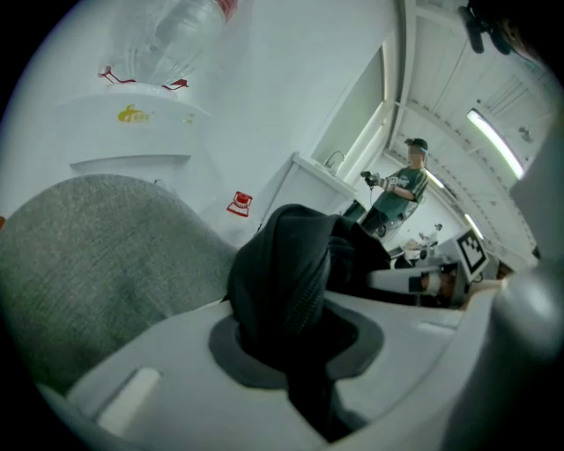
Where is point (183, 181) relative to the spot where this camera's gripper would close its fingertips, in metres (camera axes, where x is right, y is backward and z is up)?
(-0.456, -0.379, 0.247)

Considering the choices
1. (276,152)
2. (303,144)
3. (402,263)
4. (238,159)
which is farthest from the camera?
(402,263)

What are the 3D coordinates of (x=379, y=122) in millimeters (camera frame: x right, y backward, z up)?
(1938, -1997, 2107)

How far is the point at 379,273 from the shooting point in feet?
0.43

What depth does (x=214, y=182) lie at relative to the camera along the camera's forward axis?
2.034 ft

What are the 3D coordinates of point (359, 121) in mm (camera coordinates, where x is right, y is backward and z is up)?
(1130, -1561, 1561)

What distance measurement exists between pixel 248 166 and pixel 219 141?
232 mm

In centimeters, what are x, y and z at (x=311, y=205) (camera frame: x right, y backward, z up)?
(19.0, -94.6, 13.8)

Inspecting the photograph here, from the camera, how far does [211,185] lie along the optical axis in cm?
61.2

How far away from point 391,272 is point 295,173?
0.94 m

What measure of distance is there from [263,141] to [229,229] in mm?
510

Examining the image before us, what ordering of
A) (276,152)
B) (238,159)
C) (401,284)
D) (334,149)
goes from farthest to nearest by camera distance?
1. (334,149)
2. (276,152)
3. (238,159)
4. (401,284)

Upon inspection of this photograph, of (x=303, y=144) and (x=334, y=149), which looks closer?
(x=303, y=144)

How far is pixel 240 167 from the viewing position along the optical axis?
0.67 metres

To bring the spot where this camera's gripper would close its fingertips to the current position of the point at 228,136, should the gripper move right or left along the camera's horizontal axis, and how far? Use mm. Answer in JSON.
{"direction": "left", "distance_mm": 261}

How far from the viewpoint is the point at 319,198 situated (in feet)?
2.97

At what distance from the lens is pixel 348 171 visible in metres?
2.76

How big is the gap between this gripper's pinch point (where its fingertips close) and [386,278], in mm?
107

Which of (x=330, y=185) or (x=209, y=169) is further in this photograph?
(x=330, y=185)

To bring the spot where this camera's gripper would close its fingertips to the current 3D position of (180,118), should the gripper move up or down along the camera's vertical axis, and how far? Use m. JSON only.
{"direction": "up", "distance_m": 0.250}

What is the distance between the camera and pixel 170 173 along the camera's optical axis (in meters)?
0.23

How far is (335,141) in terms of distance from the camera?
56.56 inches

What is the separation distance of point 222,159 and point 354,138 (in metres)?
2.26

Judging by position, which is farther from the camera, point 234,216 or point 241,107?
point 234,216

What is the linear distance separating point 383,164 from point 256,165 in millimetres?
5278

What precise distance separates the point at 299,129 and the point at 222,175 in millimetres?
573

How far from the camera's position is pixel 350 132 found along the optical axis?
61.62 inches
